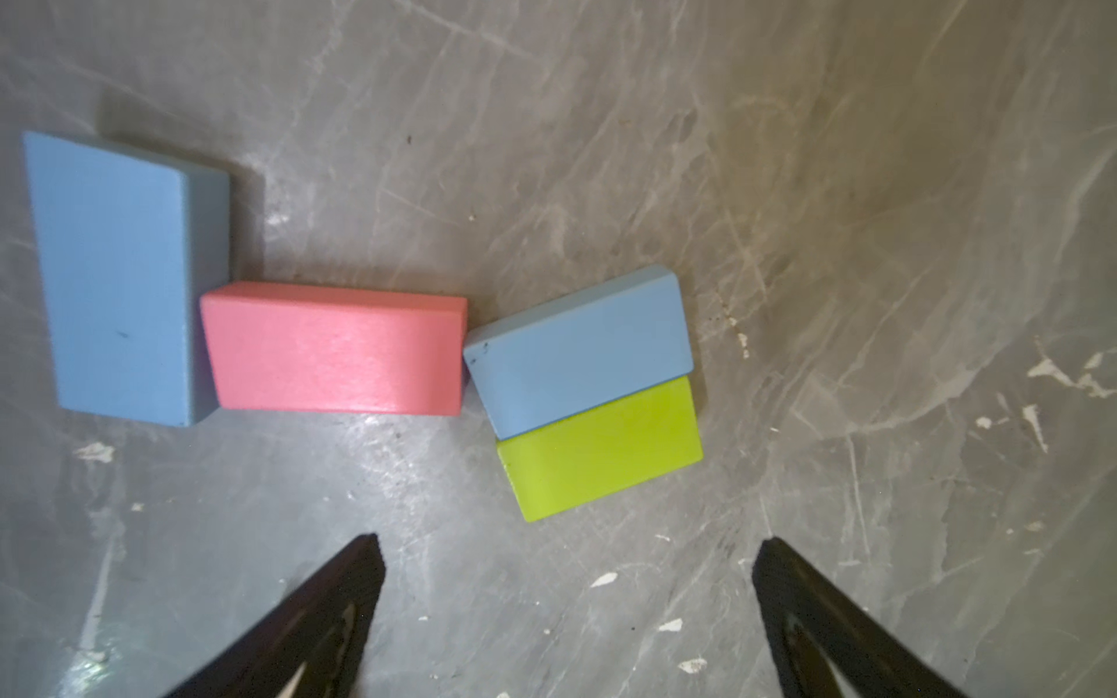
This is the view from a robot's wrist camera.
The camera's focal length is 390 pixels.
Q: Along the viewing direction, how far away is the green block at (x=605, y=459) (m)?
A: ~0.121 m
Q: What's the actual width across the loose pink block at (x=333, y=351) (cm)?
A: ~3.1 cm
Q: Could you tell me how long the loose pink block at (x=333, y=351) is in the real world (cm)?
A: ~6.3 cm
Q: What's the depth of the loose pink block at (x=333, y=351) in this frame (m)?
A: ~0.100 m
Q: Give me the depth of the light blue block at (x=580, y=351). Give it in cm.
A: ~10.8 cm
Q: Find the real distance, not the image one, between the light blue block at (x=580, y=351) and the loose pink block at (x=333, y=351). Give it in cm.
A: ~6.4 cm
